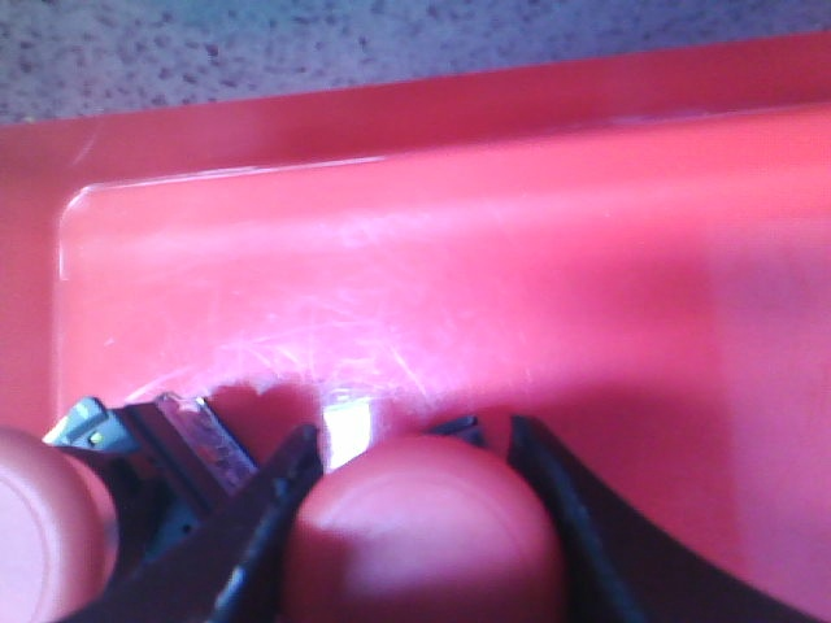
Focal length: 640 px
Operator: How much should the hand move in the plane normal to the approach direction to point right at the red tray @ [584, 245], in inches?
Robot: Right by 1.6 inches; up by 1.0 inches.
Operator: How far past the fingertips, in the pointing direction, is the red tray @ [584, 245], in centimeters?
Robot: 5.7 centimeters.
